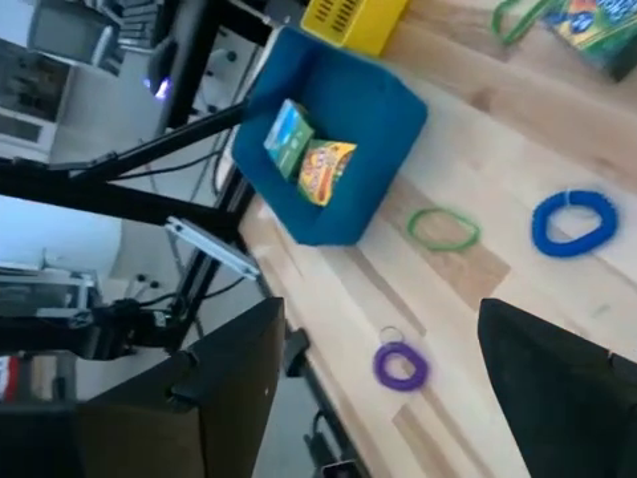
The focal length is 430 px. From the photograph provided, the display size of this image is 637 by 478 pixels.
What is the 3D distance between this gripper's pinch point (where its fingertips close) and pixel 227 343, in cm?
4.4

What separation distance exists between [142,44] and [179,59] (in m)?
0.24

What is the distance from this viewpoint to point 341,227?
1.424ft

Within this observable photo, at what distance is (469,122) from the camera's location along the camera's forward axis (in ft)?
1.23

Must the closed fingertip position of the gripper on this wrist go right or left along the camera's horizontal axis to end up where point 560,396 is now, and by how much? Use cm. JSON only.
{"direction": "right", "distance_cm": 2.4}

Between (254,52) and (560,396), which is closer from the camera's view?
(560,396)

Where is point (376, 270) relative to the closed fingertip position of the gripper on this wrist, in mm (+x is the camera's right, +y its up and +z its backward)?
(43, -12, -324)

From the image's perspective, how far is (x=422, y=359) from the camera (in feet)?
1.21

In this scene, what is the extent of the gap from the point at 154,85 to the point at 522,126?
2.639 feet

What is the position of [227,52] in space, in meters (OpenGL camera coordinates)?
(-0.594, 1.228, -2.867)

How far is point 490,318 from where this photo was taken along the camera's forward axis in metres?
0.10

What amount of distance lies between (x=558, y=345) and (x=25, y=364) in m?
4.06

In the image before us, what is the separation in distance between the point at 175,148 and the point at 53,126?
4616 mm

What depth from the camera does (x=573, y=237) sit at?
286 millimetres

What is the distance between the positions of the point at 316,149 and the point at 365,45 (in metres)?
0.12

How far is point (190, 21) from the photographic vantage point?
2.877 ft

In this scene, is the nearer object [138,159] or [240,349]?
[240,349]

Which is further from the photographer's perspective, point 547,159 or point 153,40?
point 153,40

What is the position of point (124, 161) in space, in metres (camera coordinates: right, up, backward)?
(-0.246, 0.099, -0.560)

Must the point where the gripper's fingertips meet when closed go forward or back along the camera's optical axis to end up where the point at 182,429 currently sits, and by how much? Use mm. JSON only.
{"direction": "back", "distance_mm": 53}

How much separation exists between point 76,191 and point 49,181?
0.100 ft

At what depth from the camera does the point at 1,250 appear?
331.6cm

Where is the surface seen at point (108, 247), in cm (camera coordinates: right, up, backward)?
(-173.7, -7.2, -365.1)

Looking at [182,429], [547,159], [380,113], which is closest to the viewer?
[182,429]

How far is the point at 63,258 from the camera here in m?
3.49

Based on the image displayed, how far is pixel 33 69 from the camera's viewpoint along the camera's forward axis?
4.16 m

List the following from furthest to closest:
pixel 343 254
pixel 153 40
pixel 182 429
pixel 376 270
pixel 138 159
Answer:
pixel 153 40 → pixel 138 159 → pixel 343 254 → pixel 376 270 → pixel 182 429
